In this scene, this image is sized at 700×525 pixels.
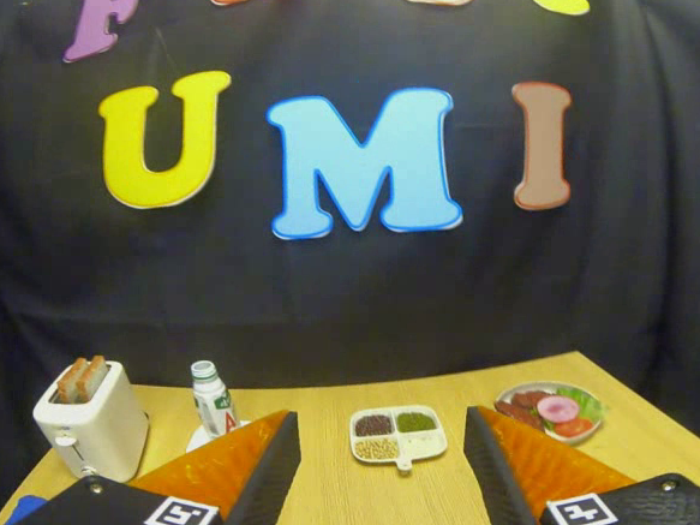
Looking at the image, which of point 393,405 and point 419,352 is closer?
point 393,405

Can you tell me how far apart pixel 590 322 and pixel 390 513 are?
0.677 metres

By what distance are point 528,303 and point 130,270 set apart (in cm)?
83.2

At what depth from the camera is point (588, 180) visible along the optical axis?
2.392 ft

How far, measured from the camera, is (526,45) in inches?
26.02

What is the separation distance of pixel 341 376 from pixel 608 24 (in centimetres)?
116.4

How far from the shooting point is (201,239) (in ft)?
2.313

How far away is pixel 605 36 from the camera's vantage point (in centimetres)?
65.3

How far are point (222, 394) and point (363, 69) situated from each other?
68.6cm

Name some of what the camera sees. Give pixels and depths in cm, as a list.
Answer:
- small bottle [213,399]: 51.7 cm
- white toaster [94,418]: 40.2 cm
- salad plate [552,410]: 53.9 cm

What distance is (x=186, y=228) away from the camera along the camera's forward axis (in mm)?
699

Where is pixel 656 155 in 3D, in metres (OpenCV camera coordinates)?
(0.701, -0.289, 0.677)

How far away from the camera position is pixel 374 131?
684 millimetres

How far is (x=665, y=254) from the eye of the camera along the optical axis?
704 mm

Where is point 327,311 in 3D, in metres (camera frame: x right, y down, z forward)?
(-0.045, 0.108, 0.749)

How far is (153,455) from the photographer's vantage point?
0.501 metres
